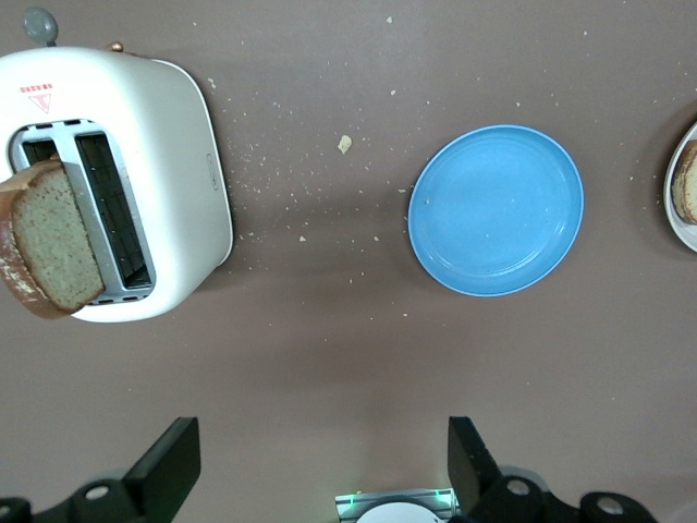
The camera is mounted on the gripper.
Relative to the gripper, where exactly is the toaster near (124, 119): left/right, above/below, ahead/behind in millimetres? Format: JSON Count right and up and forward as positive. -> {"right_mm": -160, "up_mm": 159, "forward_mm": 163}
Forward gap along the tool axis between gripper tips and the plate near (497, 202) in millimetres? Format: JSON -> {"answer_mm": 337}
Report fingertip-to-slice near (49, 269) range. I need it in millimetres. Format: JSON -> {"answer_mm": 252}
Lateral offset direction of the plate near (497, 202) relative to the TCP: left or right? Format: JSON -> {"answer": "right"}
